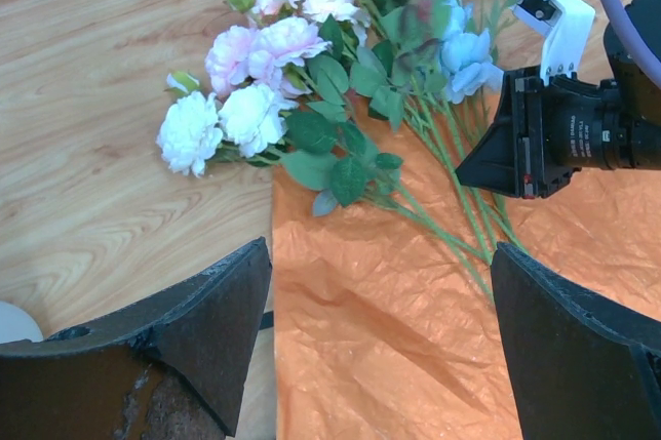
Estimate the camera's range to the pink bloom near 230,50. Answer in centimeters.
40.3
